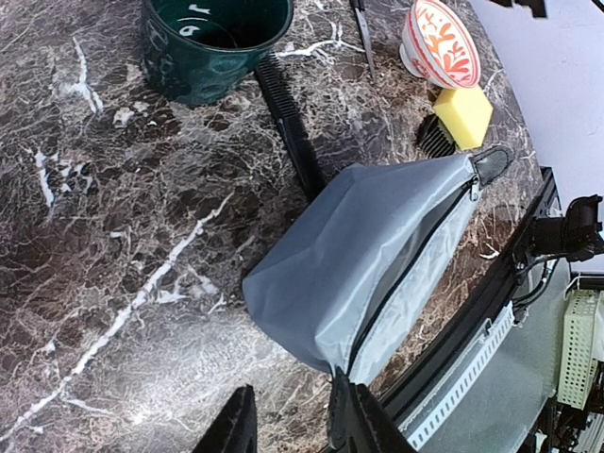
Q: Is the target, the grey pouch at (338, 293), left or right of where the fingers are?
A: Relative to the gripper, the grey pouch is on the right.
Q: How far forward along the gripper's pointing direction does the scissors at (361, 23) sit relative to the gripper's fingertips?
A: Counting only the direction the gripper points, the scissors at (361, 23) are ahead of the jaw tips by 11.7 in.
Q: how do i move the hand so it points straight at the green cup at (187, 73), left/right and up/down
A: The sideways and vertical offset from the gripper's axis to the green cup is 2.6 in left and 4.0 in up.
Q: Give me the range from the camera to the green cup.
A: The green cup lies at roughly 6.6 in from the camera.
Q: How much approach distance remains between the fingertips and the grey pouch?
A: The along-axis distance from the fingertips to the grey pouch works out to 2.8 in.
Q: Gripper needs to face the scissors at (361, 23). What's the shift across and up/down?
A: The gripper is lined up with the scissors at (361, 23) once it moves 2.7 in right and 6.6 in up.
